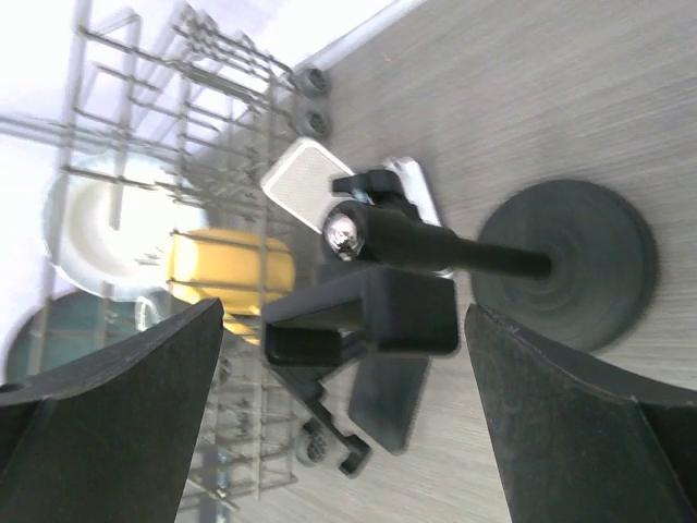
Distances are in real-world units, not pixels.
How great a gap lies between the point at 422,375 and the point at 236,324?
0.166 metres

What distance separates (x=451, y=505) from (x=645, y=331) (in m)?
0.183

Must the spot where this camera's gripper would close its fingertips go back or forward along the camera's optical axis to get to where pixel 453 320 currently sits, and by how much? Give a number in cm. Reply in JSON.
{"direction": "back", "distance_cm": 2.1}

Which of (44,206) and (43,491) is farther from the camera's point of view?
(44,206)

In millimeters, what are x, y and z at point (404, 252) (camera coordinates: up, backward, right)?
(3, -157, 20)

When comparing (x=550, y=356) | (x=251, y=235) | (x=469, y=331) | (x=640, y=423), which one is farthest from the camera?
(x=251, y=235)

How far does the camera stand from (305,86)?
456 millimetres

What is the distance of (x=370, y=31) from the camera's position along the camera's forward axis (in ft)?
1.442

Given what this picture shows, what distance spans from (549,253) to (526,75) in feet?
0.436

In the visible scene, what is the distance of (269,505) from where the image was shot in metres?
0.486

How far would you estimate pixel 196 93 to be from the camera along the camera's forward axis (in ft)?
1.862

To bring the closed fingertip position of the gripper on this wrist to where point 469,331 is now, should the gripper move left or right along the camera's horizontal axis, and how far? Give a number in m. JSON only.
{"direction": "right", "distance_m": 0.044}

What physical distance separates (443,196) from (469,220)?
3.3cm

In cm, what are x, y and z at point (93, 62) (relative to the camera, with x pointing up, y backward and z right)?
(24.6, -52.4, -31.9)

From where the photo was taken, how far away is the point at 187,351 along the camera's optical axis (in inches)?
4.63

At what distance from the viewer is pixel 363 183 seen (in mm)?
166

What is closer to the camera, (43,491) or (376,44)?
(43,491)

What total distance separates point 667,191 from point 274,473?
45.7 centimetres

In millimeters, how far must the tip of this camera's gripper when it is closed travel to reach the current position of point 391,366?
223

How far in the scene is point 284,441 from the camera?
47.3 centimetres

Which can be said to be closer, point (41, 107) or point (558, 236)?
point (558, 236)

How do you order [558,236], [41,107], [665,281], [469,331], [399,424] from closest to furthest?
[469,331]
[665,281]
[558,236]
[399,424]
[41,107]

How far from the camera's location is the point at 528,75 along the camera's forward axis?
29.6cm

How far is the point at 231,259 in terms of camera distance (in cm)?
37.4

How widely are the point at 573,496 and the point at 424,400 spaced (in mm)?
267

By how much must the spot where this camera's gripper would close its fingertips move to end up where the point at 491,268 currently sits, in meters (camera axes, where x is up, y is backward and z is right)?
(0.014, -0.063, 0.073)

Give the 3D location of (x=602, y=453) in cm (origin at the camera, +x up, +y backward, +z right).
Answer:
(-3.1, -6.9, 4.1)
